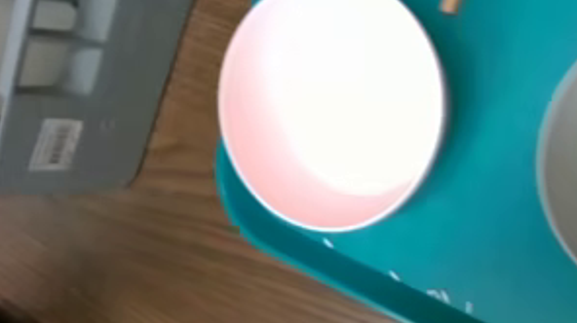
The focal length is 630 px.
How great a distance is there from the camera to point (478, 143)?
1.009ft

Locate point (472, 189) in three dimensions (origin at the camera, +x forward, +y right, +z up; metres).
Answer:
(0.311, 0.093, -0.014)

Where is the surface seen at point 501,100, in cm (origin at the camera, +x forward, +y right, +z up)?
(29.9, 10.4, 3.0)

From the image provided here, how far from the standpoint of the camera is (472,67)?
30.6cm

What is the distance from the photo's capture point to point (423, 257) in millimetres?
328

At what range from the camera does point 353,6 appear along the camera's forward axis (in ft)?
0.97

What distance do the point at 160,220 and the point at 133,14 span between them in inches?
5.42

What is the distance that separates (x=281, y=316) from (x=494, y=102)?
7.18 inches

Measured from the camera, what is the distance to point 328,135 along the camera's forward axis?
0.33m

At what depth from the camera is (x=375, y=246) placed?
34.3 centimetres

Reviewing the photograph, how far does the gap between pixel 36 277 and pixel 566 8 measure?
42.4 centimetres

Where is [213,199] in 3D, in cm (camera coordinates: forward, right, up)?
(40.5, -4.6, -2.4)

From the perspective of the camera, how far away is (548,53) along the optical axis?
0.937 ft

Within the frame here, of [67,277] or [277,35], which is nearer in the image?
[277,35]

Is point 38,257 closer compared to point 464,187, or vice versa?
point 464,187

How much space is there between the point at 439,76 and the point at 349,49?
0.06m

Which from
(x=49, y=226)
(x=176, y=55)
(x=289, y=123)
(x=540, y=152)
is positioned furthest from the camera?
(x=49, y=226)

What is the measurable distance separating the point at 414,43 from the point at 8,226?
14.85 inches

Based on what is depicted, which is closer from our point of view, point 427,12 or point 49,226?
point 427,12

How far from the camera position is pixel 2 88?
1.104ft

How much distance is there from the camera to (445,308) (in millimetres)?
321

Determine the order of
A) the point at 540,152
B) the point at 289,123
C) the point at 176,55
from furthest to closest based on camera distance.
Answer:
the point at 176,55 → the point at 289,123 → the point at 540,152

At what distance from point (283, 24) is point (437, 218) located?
0.12 meters
